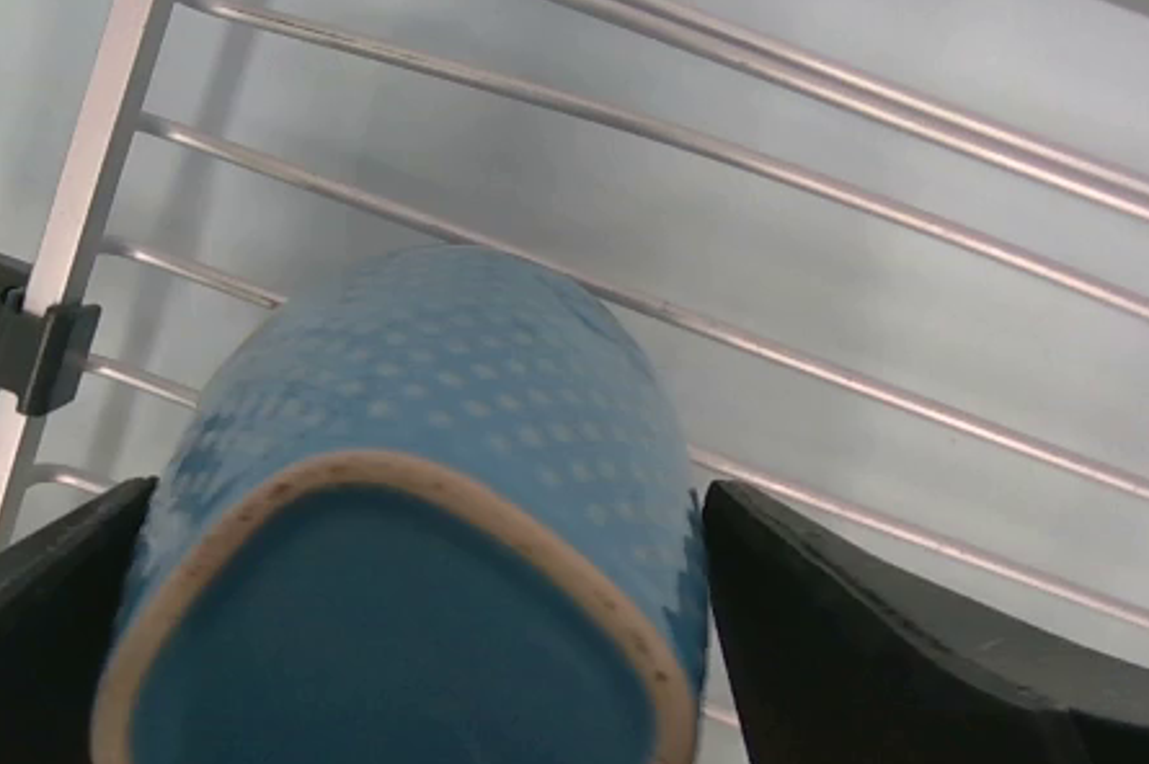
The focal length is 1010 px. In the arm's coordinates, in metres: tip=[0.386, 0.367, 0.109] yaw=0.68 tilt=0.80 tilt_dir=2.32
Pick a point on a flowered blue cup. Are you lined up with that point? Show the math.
Flowered blue cup: at (404, 682)
Going straight down, the gripper lands at: (432, 500)
Gap right in the picture ≈ 0.003 m
Gap up in the picture ≈ -0.005 m
Picture right, in the arm's axes = (cos(yaw), sin(yaw)) = (cos(0.68), sin(0.68)) = (0.778, 0.629)
Picture up, in the arm's axes = (-sin(yaw), cos(yaw)) = (-0.629, 0.778)
Move = gap right × picture right + gap up × picture up = 0.003 × (0.778, 0.629) + (-0.005) × (-0.629, 0.778) = (0.005, -0.002) m
New position = tip + move = (0.386, 0.367) + (0.005, -0.002) = (0.391, 0.365) m
Distance to move = √(0.005² + (-0.002)²) = 0.005 m
Lined up (within 0.02 m)? 0.005 < 0.02, so yes
